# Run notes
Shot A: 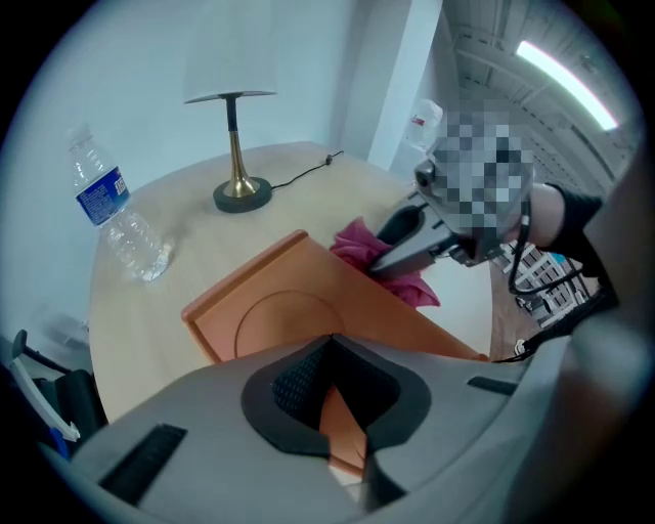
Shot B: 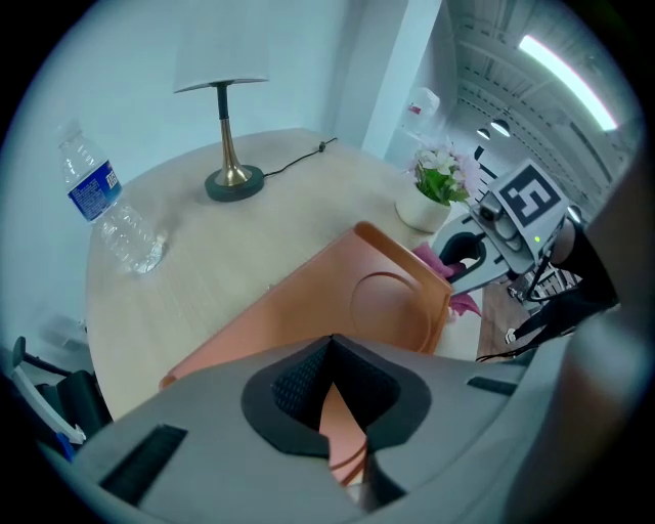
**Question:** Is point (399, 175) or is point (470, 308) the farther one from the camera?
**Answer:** Point (399, 175).

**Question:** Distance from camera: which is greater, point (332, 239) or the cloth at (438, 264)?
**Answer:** Point (332, 239).

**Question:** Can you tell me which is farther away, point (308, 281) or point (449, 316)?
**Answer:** Point (449, 316).

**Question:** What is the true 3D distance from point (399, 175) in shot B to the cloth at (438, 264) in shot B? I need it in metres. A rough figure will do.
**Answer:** 0.50 m.

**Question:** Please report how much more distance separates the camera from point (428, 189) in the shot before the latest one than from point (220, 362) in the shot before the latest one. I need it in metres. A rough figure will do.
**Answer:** 0.04 m.

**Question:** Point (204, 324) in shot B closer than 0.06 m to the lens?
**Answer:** No.

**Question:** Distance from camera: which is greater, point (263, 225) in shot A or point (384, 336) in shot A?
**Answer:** Point (263, 225) in shot A.

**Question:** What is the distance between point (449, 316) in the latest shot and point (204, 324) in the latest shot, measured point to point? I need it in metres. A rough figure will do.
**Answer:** 0.36 m.

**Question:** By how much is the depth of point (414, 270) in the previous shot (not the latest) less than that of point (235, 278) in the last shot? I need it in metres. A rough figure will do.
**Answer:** 0.03 m.

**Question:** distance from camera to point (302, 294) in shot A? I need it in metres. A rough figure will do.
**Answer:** 0.12 m.

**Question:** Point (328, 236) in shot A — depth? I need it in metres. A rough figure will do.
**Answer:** 0.28 m.

